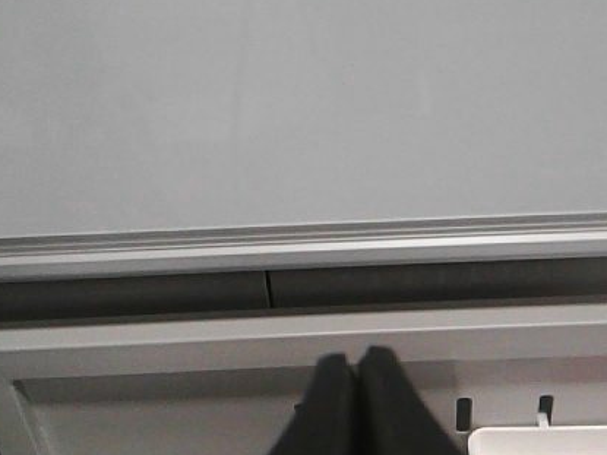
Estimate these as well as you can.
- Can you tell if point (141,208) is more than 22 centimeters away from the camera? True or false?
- true
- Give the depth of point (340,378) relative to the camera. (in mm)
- 100 millimeters
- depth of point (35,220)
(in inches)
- 12.4 inches
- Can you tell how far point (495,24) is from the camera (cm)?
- 25.9 centimeters
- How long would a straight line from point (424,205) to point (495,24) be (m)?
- 0.081 meters
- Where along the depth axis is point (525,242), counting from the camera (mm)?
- 307 millimeters
